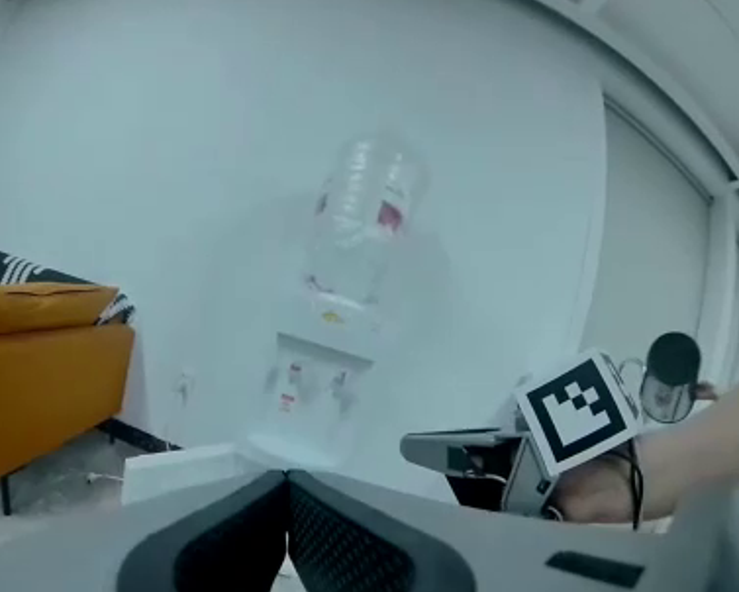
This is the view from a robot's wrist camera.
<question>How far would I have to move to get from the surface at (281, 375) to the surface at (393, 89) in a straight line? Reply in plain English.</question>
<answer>Straight line: 1185 mm.</answer>
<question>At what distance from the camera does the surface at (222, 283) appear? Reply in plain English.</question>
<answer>Roughly 1003 mm.</answer>
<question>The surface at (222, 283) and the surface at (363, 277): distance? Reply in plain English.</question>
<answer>It comes to 560 mm.</answer>
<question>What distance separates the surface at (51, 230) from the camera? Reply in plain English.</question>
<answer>That's 863 mm.</answer>
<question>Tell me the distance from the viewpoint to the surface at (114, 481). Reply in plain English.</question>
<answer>About 681 mm.</answer>
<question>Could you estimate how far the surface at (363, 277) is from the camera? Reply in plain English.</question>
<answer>Estimated at 800 mm.</answer>
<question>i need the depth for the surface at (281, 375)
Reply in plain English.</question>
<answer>It's 697 mm away.</answer>
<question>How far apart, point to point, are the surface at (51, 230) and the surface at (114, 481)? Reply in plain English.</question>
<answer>Roughly 1187 mm in a straight line.</answer>
